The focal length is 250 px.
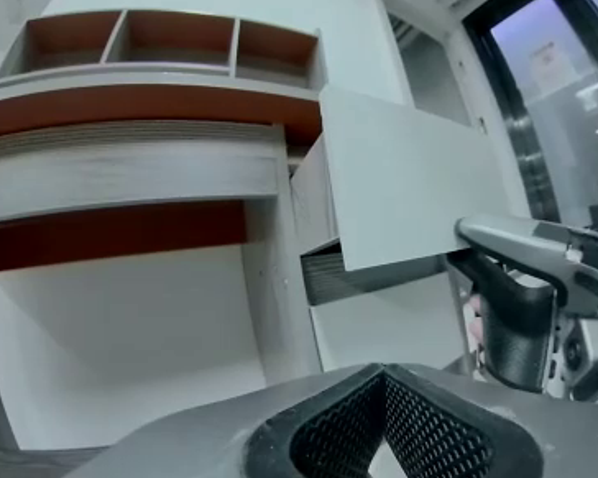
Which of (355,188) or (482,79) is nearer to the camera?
(355,188)

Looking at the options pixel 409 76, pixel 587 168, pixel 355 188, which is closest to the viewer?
pixel 355 188

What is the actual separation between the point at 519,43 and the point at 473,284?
245.5cm

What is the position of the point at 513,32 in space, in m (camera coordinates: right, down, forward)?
(1.592, -1.785, 1.166)

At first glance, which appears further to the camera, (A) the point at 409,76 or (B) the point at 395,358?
(A) the point at 409,76

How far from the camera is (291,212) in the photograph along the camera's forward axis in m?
0.223

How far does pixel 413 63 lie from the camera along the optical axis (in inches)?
77.30

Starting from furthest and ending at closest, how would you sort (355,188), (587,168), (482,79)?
(482,79) → (587,168) → (355,188)

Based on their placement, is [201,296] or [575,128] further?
[575,128]

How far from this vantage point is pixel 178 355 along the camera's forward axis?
0.491 meters

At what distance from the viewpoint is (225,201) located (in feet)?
1.426

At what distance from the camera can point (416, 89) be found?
6.467 feet

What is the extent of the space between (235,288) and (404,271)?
0.390 metres

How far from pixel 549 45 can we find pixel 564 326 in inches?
92.80

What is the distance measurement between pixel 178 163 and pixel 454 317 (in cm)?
34.7

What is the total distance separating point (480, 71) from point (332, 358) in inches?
87.37

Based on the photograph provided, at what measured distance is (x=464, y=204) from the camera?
16.3 cm

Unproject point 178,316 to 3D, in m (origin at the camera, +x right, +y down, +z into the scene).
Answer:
(-0.254, 0.154, 0.506)

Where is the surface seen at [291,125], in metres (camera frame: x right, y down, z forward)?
(-0.011, -0.112, 0.239)

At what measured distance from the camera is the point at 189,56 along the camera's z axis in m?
0.643

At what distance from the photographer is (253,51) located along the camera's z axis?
687 mm

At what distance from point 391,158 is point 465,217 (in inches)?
2.80

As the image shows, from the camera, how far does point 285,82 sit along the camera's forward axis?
2.388ft
